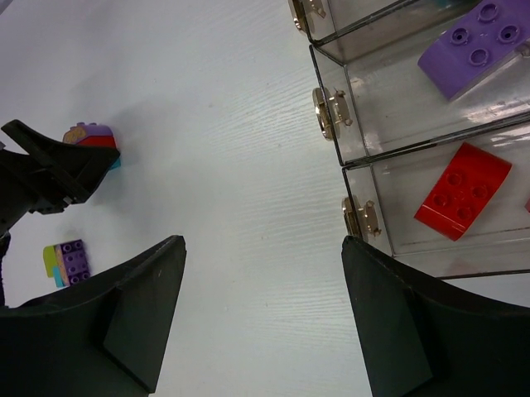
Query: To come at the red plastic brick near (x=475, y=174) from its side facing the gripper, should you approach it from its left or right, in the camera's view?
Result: left
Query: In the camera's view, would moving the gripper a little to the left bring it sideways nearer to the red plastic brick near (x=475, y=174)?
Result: no
